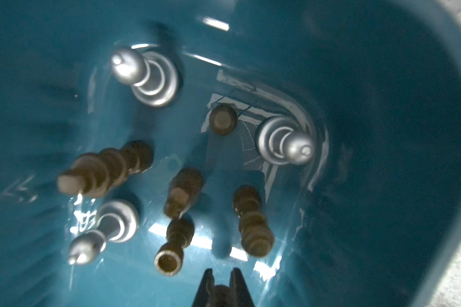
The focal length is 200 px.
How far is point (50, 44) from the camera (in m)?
0.083
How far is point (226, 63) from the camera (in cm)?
10.8
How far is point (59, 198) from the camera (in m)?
0.115
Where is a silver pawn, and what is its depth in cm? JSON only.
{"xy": [146, 72], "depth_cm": 8.4}
